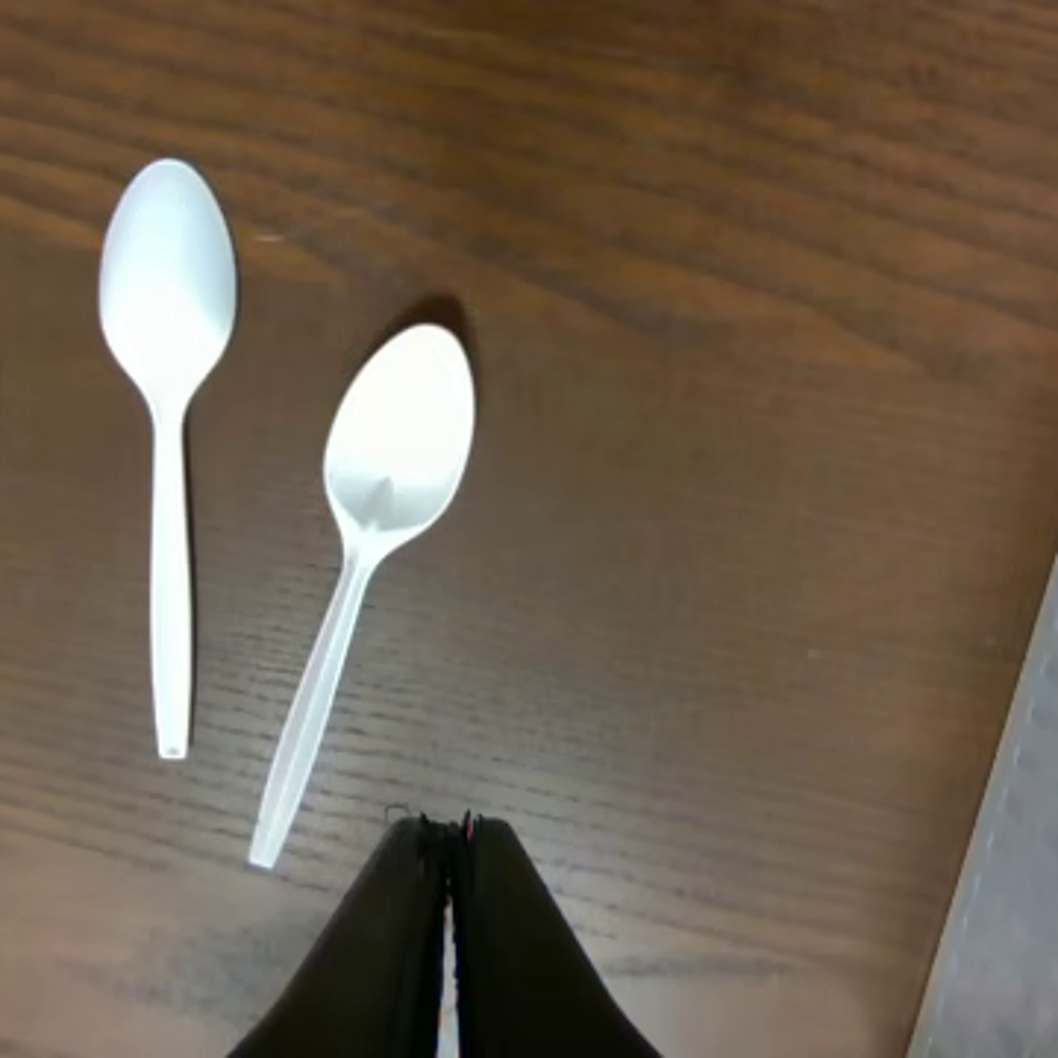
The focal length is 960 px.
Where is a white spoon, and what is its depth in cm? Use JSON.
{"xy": [168, 265], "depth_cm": 25.6}
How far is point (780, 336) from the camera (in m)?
0.27
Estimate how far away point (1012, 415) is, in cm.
26.8
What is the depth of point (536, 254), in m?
0.26
